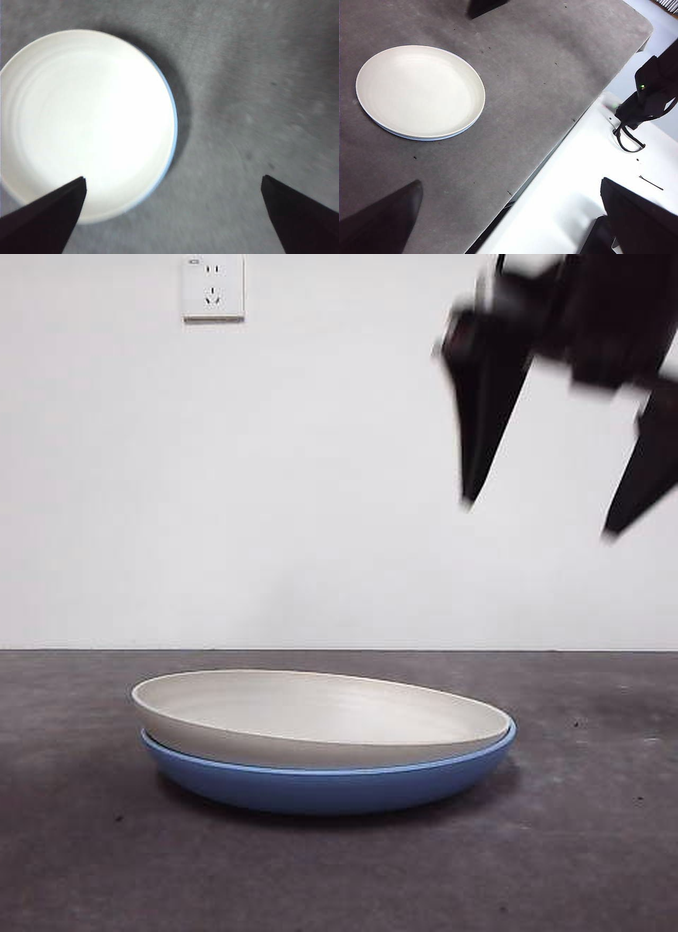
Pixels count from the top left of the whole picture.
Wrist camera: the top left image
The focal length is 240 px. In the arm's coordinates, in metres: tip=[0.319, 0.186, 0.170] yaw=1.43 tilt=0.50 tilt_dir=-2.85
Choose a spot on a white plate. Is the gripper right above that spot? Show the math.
White plate: at (85, 121)
Spot straight below the gripper: (202, 163)
Offset right in the image ≈ -0.130 m
Offset up in the image ≈ 0.045 m
Image right, in the arm's axes = (cos(yaw), sin(yaw)) = (cos(1.43), sin(1.43)) = (0.140, 0.990)
Image up, in the arm's axes = (-sin(yaw), cos(yaw)) = (-0.990, 0.140)
Move = offset right * image right + offset up * image up = -0.130 * (0.140, 0.990) + 0.045 * (-0.990, 0.140) = (-0.063, -0.122) m
Target = tip + move = (0.319, 0.186) + (-0.063, -0.122) = (0.256, 0.064) m
Distance to move = sqrt((-0.063)^2 + (-0.122)^2) = 0.137 m
Lined up (within 0.02 m)? 0.137 >= 0.02, so no
